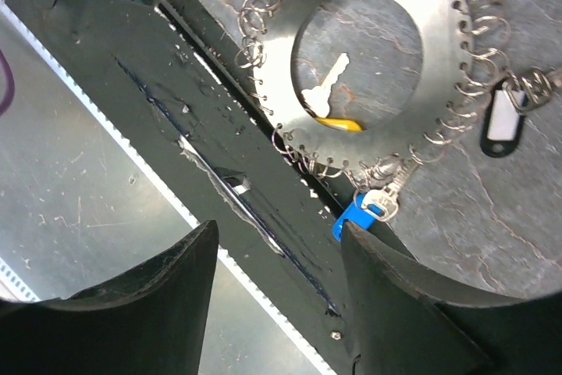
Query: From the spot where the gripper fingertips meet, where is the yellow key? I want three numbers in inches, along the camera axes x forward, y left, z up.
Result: (3.3, -1.7, 2.4)
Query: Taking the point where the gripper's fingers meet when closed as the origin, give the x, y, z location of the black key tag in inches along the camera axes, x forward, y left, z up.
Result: (2.1, -5.4, 2.3)
